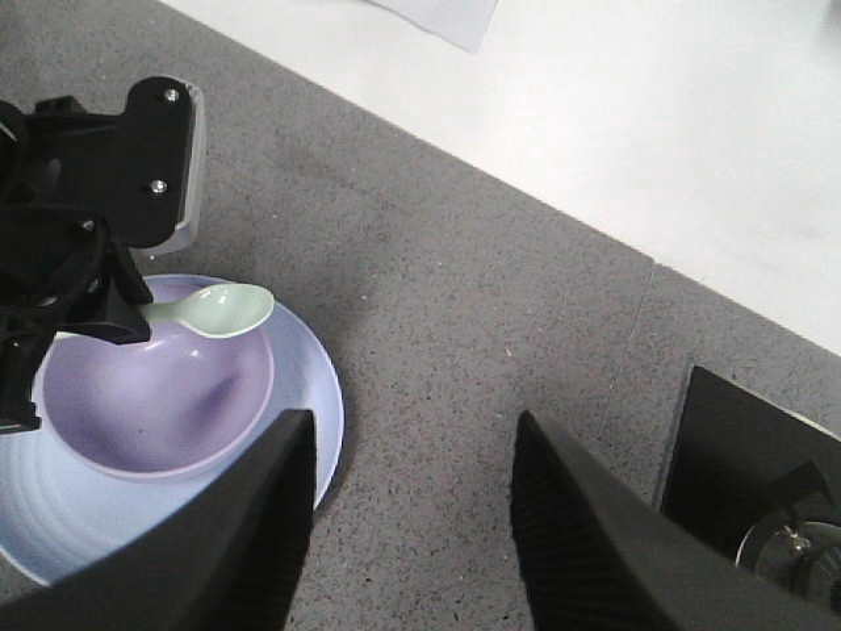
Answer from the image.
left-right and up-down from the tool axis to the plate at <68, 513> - left 20.7 cm and down 19.1 cm
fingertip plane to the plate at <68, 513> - 21.7 cm
